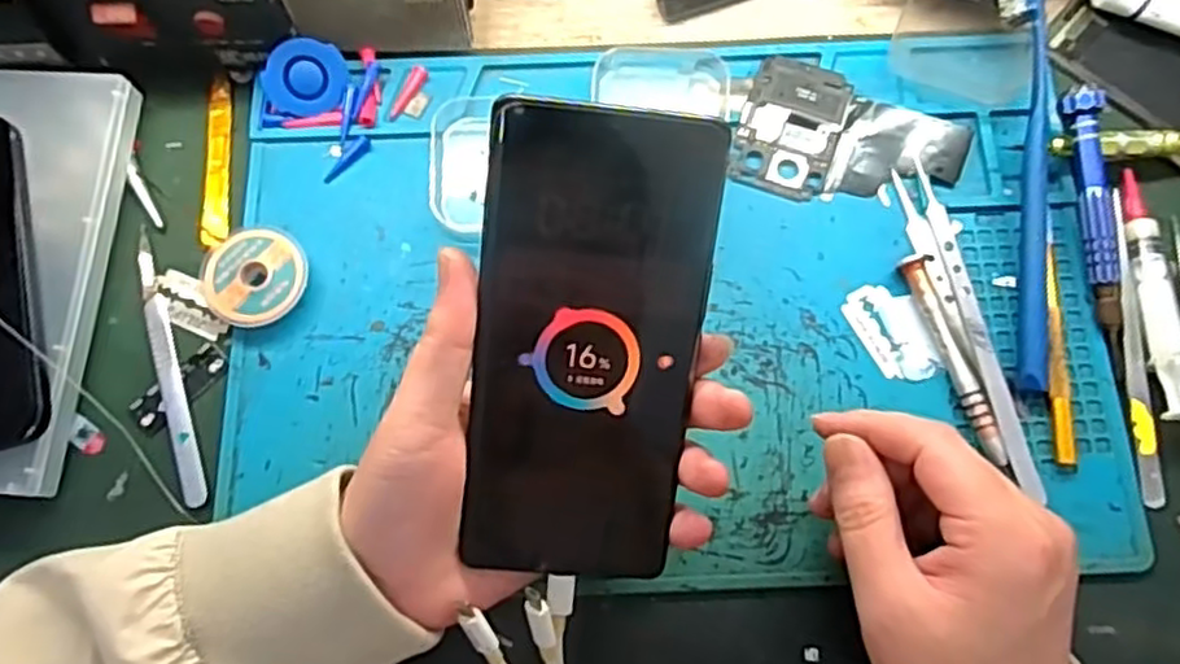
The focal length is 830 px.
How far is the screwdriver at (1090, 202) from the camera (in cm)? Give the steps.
Opposite edges: (1088, 84), (1112, 351)
Actual size parallel to the image plane ≈ 11.5 cm
Apparent size = √((1112 − 1088)² + (351 − 84)²) = 268 px
Depth = focal length × actual size ÷ apparent size = 830 × 11.5 ÷ 268 = 35.6 cm
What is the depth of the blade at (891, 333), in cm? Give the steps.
Opposite edges: (863, 285), (921, 381)
Actual size parallel to the image plane ≈ 4.9 cm
Apparent size = √((921 − 863)² + (381 − 285)²) = 112 px
Depth = focal length × actual size ÷ apparent size = 830 × 4.9 ÷ 112 = 36.3 cm
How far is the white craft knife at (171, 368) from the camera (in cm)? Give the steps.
Opposite edges: (139, 237), (196, 509)
Actual size parallel to the image plane ≈ 12.2 cm
Apparent size = √((196 − 139)² + (509 − 237)²) = 278 px
Depth = focal length × actual size ÷ apparent size = 830 × 12.2 ÷ 278 = 36.4 cm
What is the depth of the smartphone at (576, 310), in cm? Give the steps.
Opposite edges: (611, 106), (573, 575)
Actual size parallel to the image plane ≈ 15.7 cm
Apparent size = √((611 − 573)² + (575 − 106)²) = 471 px
Depth = focal length × actual size ÷ apparent size = 830 × 15.7 ÷ 471 = 27.7 cm
